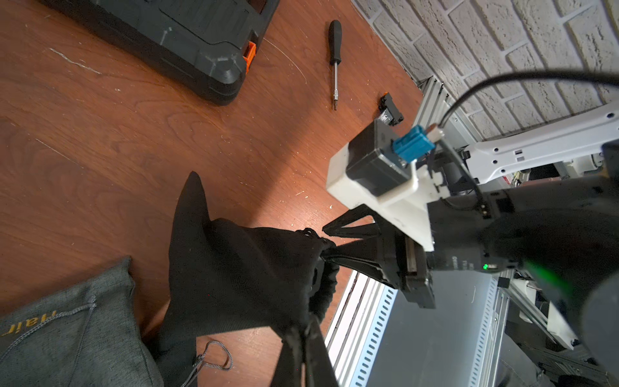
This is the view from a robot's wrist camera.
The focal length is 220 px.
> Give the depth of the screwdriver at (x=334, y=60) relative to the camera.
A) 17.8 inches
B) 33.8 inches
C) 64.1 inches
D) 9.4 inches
A
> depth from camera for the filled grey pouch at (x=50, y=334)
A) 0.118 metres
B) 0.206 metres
B
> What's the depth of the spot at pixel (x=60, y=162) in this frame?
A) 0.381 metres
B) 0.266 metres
B
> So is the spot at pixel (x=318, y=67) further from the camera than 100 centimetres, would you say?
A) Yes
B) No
B
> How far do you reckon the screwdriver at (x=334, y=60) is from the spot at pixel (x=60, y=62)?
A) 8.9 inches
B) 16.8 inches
B
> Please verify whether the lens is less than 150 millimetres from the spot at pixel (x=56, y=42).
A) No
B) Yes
A
